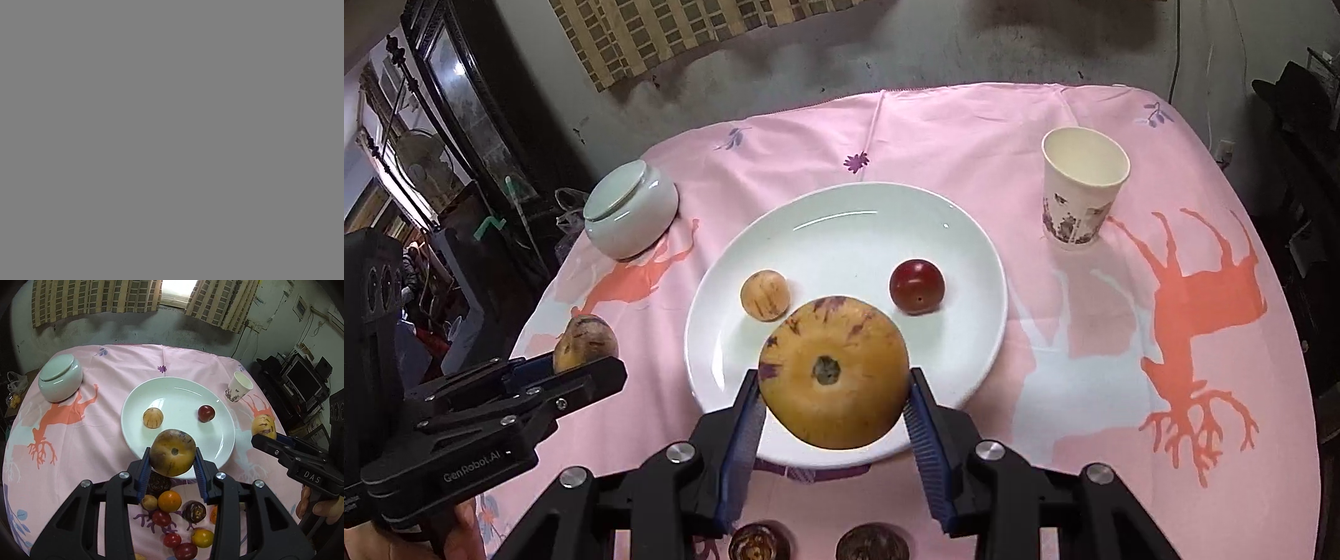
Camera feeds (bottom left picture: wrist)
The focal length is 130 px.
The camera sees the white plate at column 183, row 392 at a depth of 35.4 cm.
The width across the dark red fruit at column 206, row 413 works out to 4.3 cm.
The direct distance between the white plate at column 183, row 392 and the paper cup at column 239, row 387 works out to 16.4 cm.
